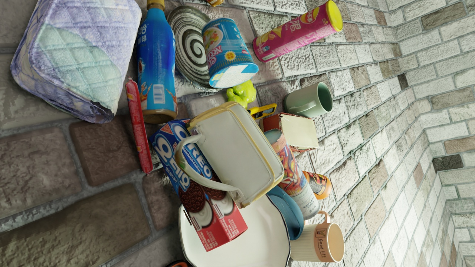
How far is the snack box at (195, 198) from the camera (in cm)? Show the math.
Edges: (163, 125), (229, 242)
Actual span across the line of sight ≈ 21.3 cm
Span in pixels = √((229 - 163)² + (242 - 125)²) = 134 px
Focal length ≈ 340 px
Distance from the camera = focal length × actual span / span in pixels = 340 × 21.3 / 134 = 54.0 cm
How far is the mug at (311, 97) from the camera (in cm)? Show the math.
Edges: (284, 110), (331, 95)
Actual span across the line of sight ≈ 12.8 cm
Span in pixels = √((331 - 284)² + (110 - 95)²) = 49 px
Distance from the camera = focal length × actual span / span in pixels = 340 × 12.8 / 49 = 88.8 cm
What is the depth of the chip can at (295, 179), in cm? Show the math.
Edges: (266, 131), (311, 218)
Actual span across the line of sight ≈ 21.8 cm
Span in pixels = √((311 - 266)² + (218 - 131)²) = 98 px
Distance from the camera = focal length × actual span / span in pixels = 340 × 21.8 / 98 = 75.6 cm
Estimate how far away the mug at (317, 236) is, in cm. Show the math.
Edges: (290, 242), (344, 242)
Actual span across the line of sight ≈ 12.3 cm
Span in pixels = 344 - 290 = 54 px
Distance from the camera = focal length × actual span / span in pixels = 340 × 12.3 / 54 = 77.4 cm
